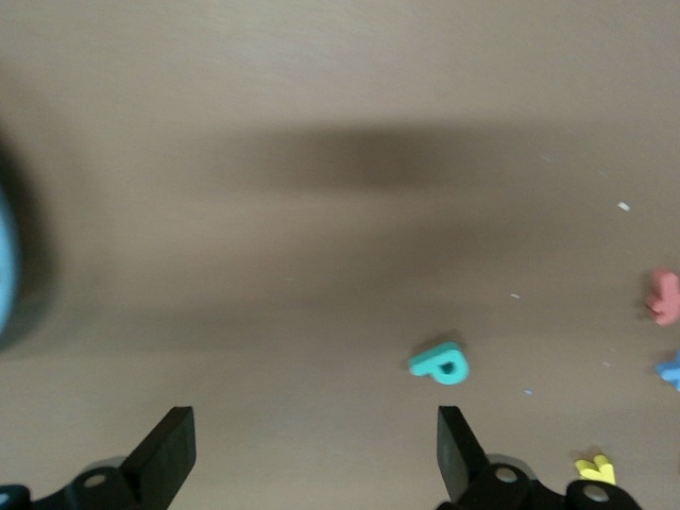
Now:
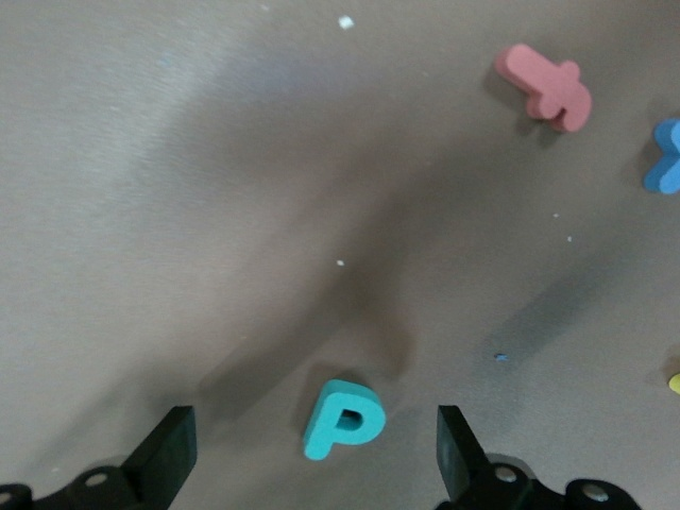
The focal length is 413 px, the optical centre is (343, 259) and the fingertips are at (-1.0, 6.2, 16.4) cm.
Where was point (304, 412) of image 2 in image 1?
[425, 346]
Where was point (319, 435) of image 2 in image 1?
[428, 363]
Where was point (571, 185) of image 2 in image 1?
[630, 343]
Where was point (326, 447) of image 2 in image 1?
[423, 372]
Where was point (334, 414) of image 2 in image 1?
[444, 359]
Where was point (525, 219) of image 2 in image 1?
[599, 340]
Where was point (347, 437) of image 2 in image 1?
[438, 374]
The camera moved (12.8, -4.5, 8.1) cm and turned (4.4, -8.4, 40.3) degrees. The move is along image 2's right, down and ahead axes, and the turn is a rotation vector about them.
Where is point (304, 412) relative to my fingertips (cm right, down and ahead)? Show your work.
Same point in image 1: (425, 346)
Lens distortion: small
With the camera's turn undone = (425, 346) rotated by (-4.4, 8.4, -40.3) degrees = (538, 282)
Shift in x = 538 − 304 = 234 px
Pixels from centre = 538 − 343 = 195 px
Depth = (focal length × move right − pixels from centre × move ahead) / shift = (413 × 12.8 − 195 × 8.1) / 234 = (5286.4 − 1579.5) / 234 = 3706.9 / 234 = 15.8 cm
Right of the camera = (x − centre x) × depth / focal length = (304 − 343) × 15.8 / 413 = -1.5 cm
Down from the camera = (y − centre y) × depth / focal length = (412 − 259) × 15.8 / 413 = 5.9 cm
Offset = (right, down, depth) − fingertips = (-1.5, 5.9, 15.8) − (-1.0, 6.2, 16.4) = (-0.5, -0.3, -0.6) cm
Between the fingers? yes
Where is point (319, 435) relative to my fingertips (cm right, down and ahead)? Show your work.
Same point in image 1: (428, 363)
Lens distortion: small
With the camera's turn undone = (428, 363) rotated by (-4.4, 8.4, -40.3) degrees = (553, 294)
Shift in x = 553 − 319 = 234 px
Pixels from centre = 553 − 343 = 210 px
Depth = (focal length × move right − pixels from centre × move ahead) / shift = (413 × 12.8 − 210 × 8.1) / 234 = (5286.4 − 1701) / 234 = 3585.4 / 234 = 15.3 cm
Right of the camera = (x − centre x) × depth / focal length = (319 − 343) × 15.3 / 413 = -0.9 cm
Down from the camera = (y − centre y) × depth / focal length = (435 − 259) × 15.3 / 413 = 6.5 cm
Offset = (right, down, depth) − fingertips = (-0.9, 6.5, 15.3) − (-1.0, 6.2, 16.4) = (0.1, 0.3, -1.1) cm
Between the fingers? yes
